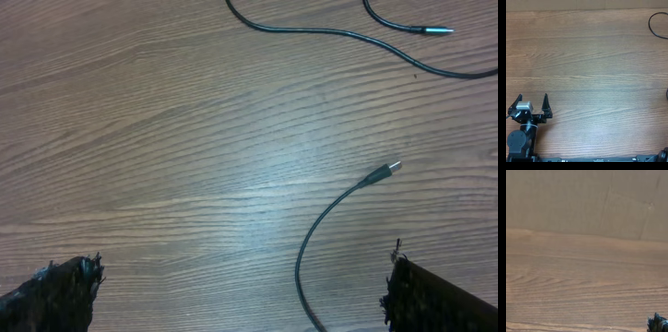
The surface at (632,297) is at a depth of 15.2 inches.
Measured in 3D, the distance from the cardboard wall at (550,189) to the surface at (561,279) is 11.7 inches.
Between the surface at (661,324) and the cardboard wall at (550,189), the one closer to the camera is the surface at (661,324).
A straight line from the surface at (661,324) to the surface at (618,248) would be 19.6 inches long.
